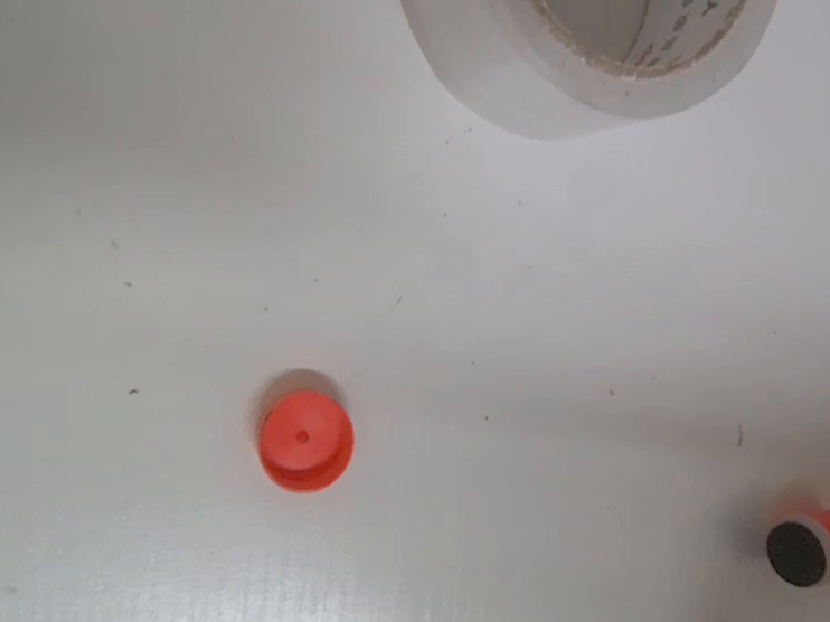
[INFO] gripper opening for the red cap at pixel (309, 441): 0.03 m
